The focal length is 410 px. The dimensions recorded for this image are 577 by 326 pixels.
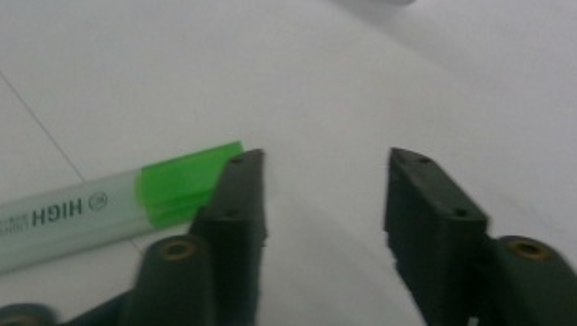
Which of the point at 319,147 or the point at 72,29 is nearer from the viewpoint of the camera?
the point at 319,147

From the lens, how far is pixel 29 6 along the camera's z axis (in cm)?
22.1

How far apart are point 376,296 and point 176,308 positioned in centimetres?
10.1

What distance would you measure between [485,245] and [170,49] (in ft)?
0.559

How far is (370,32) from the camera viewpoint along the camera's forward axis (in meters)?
0.191

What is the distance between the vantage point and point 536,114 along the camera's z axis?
0.166m

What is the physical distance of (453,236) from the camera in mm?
73

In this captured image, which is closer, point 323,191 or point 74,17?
point 323,191

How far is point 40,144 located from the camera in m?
0.182

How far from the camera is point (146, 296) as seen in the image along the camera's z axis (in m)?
0.058

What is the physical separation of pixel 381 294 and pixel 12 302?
5.38 inches

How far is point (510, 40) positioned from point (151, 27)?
0.170 metres

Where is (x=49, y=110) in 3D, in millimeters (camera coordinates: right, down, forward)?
(-111, -25, 190)

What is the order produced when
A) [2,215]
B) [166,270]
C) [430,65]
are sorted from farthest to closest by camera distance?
[430,65] → [2,215] → [166,270]

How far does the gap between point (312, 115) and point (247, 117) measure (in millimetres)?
28

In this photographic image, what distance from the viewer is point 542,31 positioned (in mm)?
183

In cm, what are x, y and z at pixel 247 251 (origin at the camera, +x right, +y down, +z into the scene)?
(-0.7, 1.6, 7.4)

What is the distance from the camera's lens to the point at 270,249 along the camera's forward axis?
152 millimetres

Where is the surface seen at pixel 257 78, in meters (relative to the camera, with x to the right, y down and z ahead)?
(-0.014, -0.039, 0.186)

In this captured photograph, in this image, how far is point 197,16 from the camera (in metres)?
0.206

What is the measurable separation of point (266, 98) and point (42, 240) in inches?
4.06

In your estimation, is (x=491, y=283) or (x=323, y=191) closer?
(x=491, y=283)

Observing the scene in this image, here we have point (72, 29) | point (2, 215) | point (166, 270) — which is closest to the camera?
point (166, 270)
